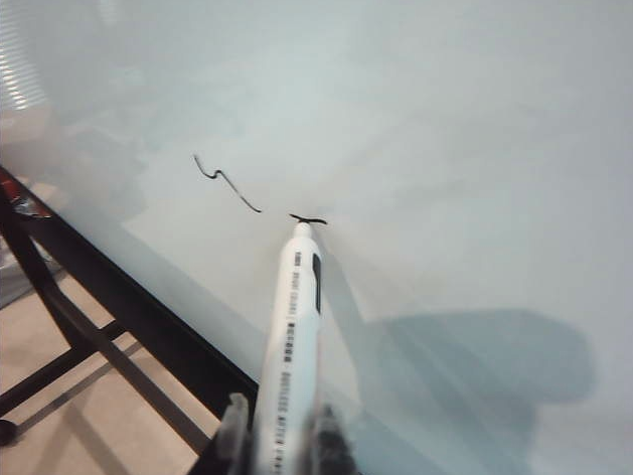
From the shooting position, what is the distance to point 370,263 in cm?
19.0

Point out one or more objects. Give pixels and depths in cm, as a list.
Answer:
- pen (290,340): 11.2 cm

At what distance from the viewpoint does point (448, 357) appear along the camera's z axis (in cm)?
18.4

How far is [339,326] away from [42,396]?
1.283m

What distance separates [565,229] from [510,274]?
24mm

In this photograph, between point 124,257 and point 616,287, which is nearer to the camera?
point 616,287

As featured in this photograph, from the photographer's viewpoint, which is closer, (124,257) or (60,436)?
(124,257)

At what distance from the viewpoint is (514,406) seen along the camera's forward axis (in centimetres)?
17.1

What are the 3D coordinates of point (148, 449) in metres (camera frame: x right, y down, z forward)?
(-0.395, 0.498, 1.089)

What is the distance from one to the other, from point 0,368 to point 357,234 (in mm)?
1607

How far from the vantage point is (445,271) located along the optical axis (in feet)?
0.533

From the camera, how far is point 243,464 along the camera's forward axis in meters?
0.081

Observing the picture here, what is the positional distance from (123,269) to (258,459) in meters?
0.432

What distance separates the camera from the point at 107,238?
0.458m

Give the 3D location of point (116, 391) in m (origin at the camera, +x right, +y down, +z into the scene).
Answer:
(-0.524, 0.405, 1.214)

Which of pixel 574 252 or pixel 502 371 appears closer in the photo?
pixel 574 252

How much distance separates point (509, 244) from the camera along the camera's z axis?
0.139 metres

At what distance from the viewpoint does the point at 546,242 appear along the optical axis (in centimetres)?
13.0
